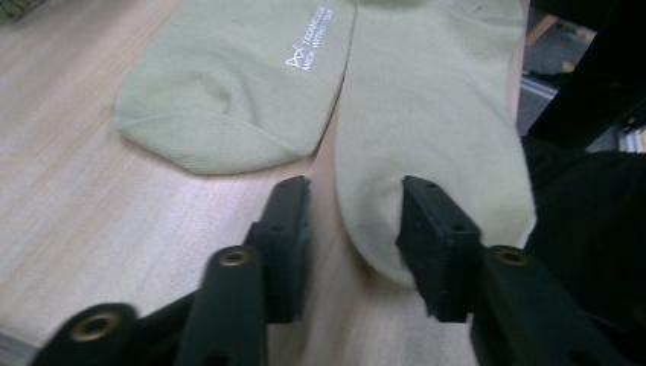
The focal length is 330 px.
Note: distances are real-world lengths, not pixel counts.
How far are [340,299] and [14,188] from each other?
10.6 centimetres

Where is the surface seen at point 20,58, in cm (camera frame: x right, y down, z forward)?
(-10.9, -4.5, 11.9)

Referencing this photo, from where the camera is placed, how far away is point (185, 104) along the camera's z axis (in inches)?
4.86

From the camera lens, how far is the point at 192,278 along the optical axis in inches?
3.89

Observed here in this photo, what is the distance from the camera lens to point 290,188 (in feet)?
0.298

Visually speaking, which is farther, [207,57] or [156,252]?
[207,57]

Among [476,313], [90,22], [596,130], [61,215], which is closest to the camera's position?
[476,313]

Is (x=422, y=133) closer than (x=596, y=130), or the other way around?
(x=422, y=133)

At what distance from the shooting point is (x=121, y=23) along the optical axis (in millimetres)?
134

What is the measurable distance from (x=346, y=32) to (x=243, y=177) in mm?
89

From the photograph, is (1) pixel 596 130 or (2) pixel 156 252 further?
(1) pixel 596 130

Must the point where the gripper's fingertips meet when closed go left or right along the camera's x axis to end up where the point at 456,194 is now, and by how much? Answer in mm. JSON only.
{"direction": "right", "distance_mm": 33}

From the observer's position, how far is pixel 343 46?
0.498ft

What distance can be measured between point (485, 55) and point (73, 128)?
179 millimetres

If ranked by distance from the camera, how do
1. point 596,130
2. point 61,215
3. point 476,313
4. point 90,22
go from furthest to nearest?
1. point 596,130
2. point 90,22
3. point 61,215
4. point 476,313

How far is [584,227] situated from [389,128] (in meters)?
0.141

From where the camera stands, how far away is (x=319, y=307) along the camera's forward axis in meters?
0.102

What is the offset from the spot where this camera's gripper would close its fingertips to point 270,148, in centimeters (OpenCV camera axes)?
(-2.9, -2.0, 0.8)

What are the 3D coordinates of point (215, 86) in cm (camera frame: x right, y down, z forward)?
(-4.2, -3.8, 12.9)

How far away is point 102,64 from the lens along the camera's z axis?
4.89 inches

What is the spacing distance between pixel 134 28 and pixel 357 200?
0.116 meters

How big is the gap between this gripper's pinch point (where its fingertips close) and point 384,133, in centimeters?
2.7

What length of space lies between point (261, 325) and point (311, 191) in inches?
2.61

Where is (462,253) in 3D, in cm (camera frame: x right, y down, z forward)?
(2.9, 1.5, 7.0)

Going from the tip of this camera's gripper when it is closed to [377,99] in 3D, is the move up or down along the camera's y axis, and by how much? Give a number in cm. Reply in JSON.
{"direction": "up", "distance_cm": 3.9}

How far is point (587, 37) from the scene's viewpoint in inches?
48.92

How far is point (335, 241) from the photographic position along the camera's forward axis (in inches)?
4.22
